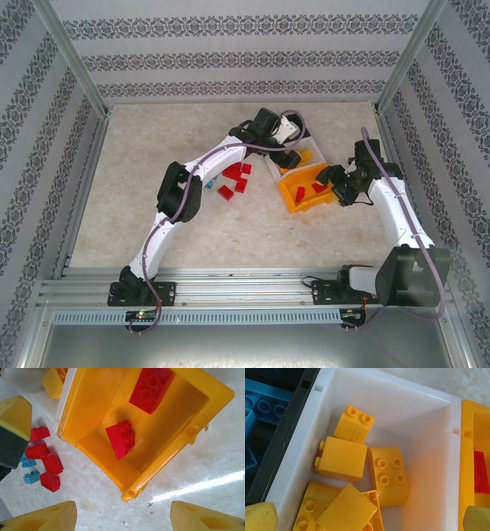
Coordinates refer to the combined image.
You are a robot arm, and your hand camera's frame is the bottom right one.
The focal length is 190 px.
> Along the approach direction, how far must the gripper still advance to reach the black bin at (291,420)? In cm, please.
4.9 cm
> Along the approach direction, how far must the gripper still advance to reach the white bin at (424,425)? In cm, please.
11.0 cm
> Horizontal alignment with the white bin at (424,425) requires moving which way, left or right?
right
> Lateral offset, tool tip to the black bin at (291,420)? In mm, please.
left by 53 mm
